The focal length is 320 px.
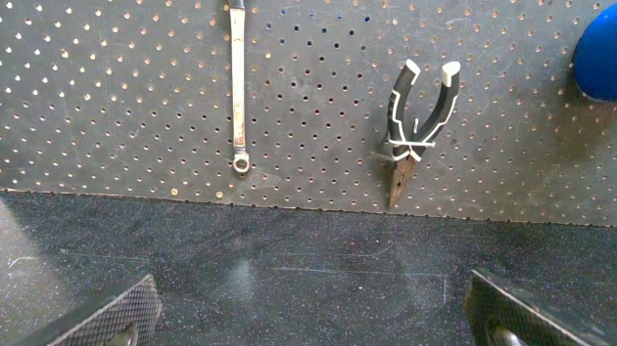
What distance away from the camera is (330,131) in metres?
0.34

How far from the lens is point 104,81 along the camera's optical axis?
1.028ft

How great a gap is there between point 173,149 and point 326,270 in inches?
8.16

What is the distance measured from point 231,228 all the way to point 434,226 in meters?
0.23

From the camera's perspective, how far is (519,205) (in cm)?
37.9

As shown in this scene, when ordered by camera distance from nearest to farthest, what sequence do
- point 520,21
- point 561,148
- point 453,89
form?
point 453,89 < point 520,21 < point 561,148

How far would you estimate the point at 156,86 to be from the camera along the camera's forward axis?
31.5 centimetres

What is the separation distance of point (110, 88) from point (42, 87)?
0.07 metres

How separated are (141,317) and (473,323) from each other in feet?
0.31

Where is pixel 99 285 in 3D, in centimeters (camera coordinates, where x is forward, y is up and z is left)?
(26.4, -9.6, 17.7)

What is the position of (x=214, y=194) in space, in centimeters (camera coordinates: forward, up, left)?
(36.9, -2.6, 10.9)

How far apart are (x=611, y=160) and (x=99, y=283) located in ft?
1.75

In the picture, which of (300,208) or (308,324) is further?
(300,208)

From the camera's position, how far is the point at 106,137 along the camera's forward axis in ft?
1.11

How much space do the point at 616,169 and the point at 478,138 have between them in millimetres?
168

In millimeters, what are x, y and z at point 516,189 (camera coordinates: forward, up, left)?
(370, -19, -242)

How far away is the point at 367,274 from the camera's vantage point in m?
0.30

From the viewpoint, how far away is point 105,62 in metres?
0.30

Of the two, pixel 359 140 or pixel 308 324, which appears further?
pixel 359 140

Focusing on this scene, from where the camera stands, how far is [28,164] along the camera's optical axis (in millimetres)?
351

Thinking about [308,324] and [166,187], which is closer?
[308,324]

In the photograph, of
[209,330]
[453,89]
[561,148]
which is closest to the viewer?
[209,330]

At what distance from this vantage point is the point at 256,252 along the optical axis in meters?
0.31
